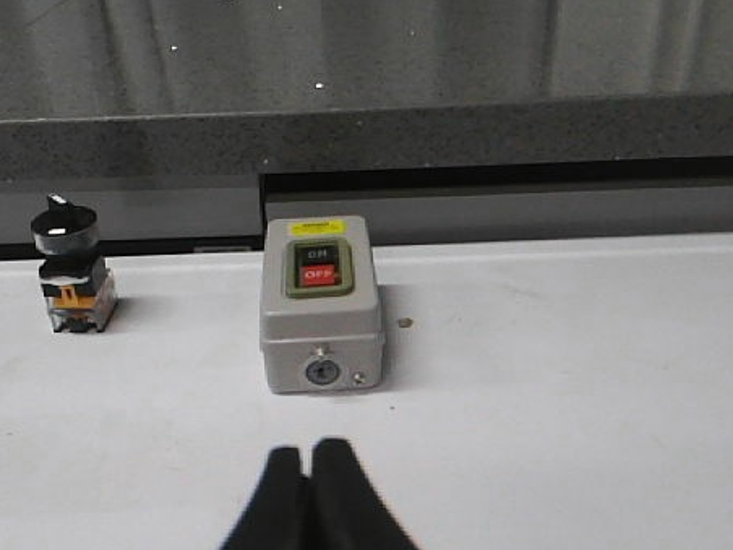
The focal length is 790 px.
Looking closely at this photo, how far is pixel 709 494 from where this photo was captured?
0.319 metres

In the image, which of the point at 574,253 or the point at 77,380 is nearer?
the point at 77,380

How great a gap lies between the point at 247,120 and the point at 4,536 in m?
0.252

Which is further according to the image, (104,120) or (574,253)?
(574,253)

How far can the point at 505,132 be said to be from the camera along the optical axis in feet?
1.502

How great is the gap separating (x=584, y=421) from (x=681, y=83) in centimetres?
22.1

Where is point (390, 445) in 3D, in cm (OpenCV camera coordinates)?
(1.0, 7.4, 34.6)

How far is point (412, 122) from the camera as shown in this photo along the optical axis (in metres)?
0.454

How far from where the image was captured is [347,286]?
14.55 inches

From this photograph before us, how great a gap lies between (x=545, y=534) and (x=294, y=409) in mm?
125

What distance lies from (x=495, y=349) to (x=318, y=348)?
0.097 metres

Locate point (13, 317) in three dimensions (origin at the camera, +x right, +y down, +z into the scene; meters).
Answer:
(-0.203, 0.024, 0.446)

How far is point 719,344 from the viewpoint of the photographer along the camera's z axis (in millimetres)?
405

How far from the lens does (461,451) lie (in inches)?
13.43

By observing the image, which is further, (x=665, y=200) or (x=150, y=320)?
(x=665, y=200)

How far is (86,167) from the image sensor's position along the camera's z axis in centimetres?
46.3

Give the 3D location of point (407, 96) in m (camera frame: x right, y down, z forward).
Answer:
(0.024, -0.103, 0.466)

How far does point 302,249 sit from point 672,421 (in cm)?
18.7

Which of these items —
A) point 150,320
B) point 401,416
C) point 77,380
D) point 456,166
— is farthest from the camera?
point 456,166

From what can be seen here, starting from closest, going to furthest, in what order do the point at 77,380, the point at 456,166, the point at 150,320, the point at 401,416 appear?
1. the point at 401,416
2. the point at 77,380
3. the point at 150,320
4. the point at 456,166

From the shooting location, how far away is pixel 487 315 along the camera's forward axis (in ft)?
1.421

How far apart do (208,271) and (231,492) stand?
190mm

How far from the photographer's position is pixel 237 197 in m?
0.489
